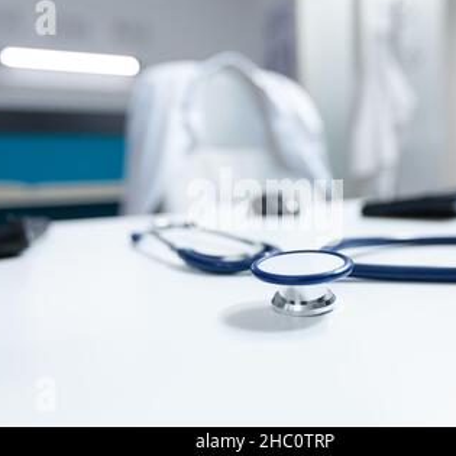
[request] What's the z-distance of the white lab coat at (183, 126) from the camera? Reply in plain English.
[reply] Depth: 1.61 meters.
[request] i need the depth for the spot at pixel (138, 191)
Reply in plain English.
[reply] Somewhere near 1.63 meters.
[request] Camera distance of the spot at pixel (239, 90)? Reply in plain English.
[reply] Roughly 1.73 meters.
[request] does the camera sit more than 0.69 meters from the spot at pixel (193, 191)
[reply] yes
[request] What is the depth value of the spot at pixel (38, 49)? Reply in plain English.
[reply] Its depth is about 0.94 meters.
[request] What's the as-the-crow-flies distance from the white lab coat at (183, 126) to the spot at pixel (138, 191)? Reply in plain English.
[reply] That's roughly 0.19 meters.
